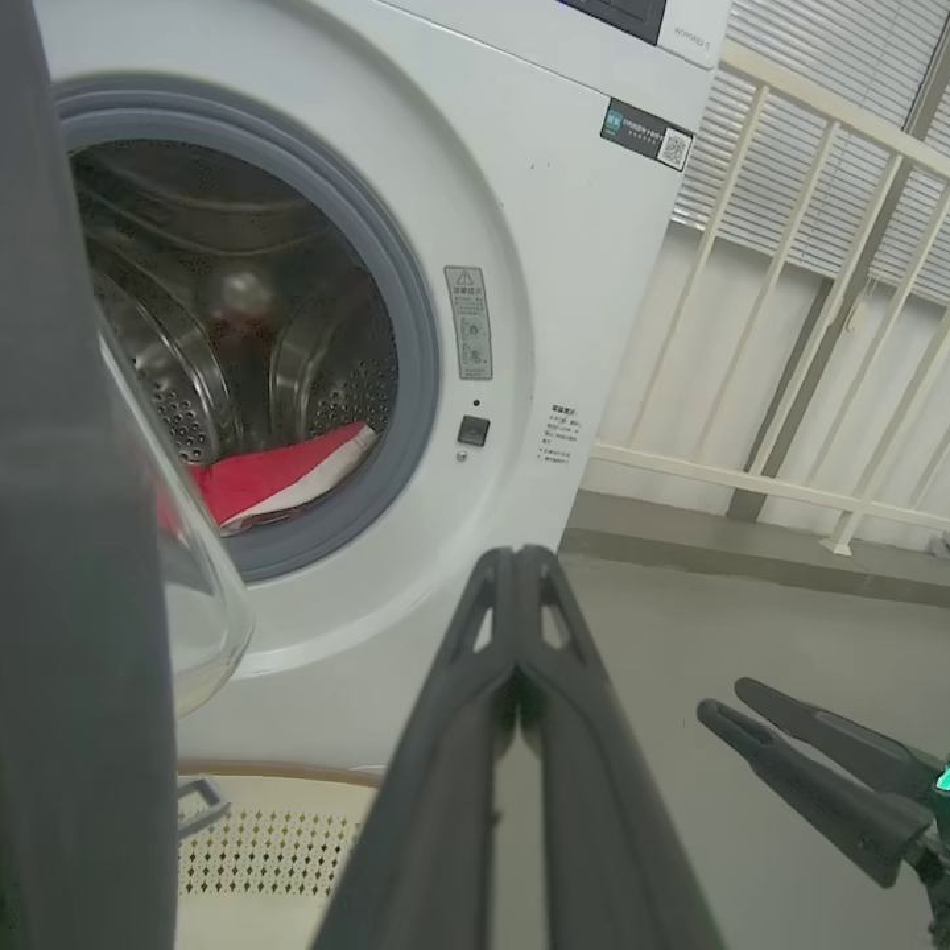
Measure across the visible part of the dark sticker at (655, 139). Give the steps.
True span ≈ 6.2 cm
Endpoints: (605, 117), (687, 153)
Apparent span = sqrt((687 - 605)^2 + (153 - 117)^2) = 90 px
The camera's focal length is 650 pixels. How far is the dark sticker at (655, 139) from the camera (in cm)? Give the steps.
Depth = focal length * true span / apparent span = 650 * 6.2 / 90 = 44.8 cm
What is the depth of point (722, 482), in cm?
156.8
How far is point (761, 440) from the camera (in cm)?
165.3
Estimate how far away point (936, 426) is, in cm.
174.6
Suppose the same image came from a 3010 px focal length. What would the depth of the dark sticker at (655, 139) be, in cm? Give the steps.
Depth = focal length * true span / apparent span = 3010 * 6.2 / 90 = 207.4 cm
